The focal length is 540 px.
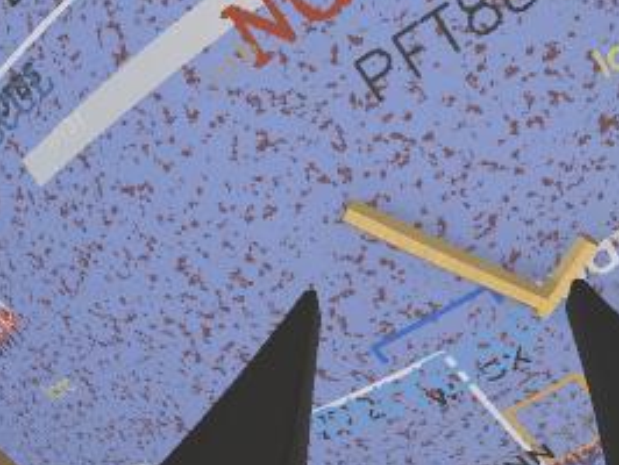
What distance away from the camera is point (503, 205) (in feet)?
0.500

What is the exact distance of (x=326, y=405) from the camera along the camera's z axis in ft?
0.646

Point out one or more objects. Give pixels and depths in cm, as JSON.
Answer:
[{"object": "hex key", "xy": [471, 261], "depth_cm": 15.5}]

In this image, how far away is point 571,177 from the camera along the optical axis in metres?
0.145

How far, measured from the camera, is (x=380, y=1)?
13.2 centimetres

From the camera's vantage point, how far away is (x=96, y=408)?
0.729ft

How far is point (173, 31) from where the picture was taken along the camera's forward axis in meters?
0.145

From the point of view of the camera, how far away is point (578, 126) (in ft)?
0.454
